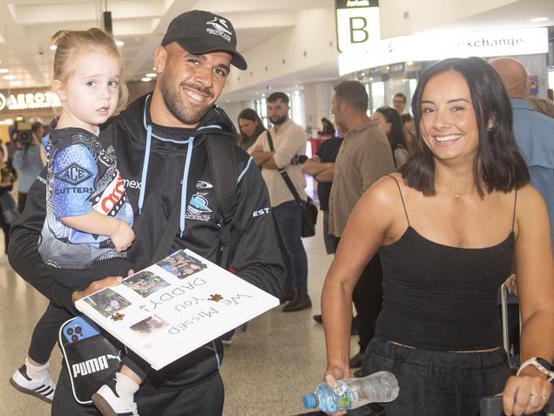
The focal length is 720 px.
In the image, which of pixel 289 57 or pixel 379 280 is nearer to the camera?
pixel 379 280

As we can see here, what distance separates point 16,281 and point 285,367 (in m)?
5.09

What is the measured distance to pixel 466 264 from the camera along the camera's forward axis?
6.85ft

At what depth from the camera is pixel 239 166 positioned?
222cm

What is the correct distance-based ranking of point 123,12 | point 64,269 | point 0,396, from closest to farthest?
point 64,269 < point 0,396 < point 123,12

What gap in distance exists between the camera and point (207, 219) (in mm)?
2136

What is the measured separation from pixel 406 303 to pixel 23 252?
115 centimetres

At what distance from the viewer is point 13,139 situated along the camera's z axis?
453 inches

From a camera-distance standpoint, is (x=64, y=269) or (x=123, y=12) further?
(x=123, y=12)

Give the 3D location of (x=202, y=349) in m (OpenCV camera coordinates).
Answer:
(-0.22, 0.42, 2.16)

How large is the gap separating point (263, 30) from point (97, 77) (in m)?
20.3

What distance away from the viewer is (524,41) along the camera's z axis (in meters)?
13.1

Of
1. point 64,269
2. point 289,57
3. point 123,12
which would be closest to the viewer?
point 64,269

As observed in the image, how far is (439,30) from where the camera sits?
44.6ft

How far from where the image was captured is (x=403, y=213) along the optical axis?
7.03 feet

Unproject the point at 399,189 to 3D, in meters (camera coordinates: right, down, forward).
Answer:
(0.37, -0.06, 2.19)

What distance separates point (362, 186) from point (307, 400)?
350 cm

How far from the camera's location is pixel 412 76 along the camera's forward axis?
1494 cm

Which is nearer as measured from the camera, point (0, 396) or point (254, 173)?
point (254, 173)

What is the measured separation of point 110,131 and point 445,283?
1105mm

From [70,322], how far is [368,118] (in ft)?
11.9

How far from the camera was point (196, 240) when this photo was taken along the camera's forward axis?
6.99ft

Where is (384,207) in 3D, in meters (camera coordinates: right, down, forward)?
(0.32, 0.00, 2.14)
